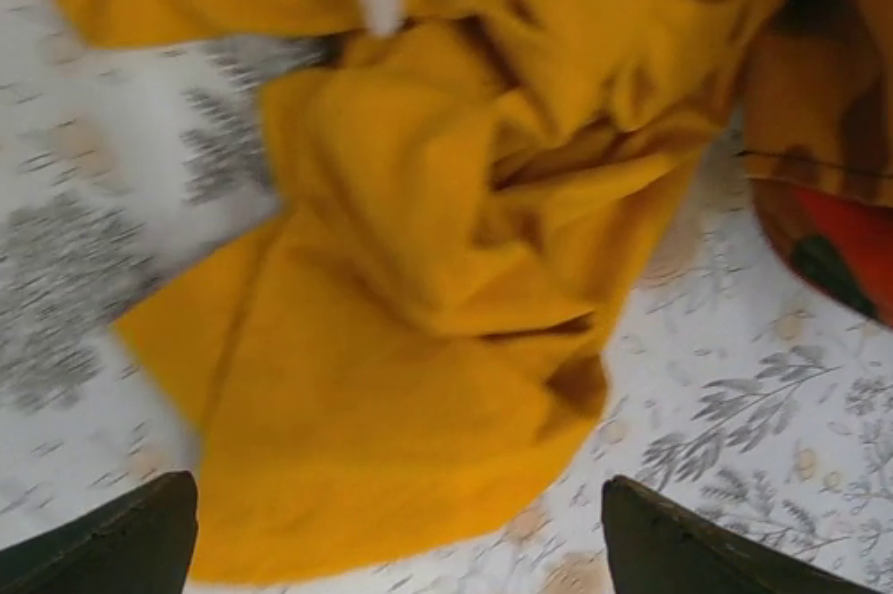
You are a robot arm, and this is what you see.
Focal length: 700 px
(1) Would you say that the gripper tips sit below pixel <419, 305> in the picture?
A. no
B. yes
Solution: B.
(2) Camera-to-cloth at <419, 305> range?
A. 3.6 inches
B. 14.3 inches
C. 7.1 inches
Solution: C.
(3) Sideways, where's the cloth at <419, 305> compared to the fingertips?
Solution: 0.2 inches to the right
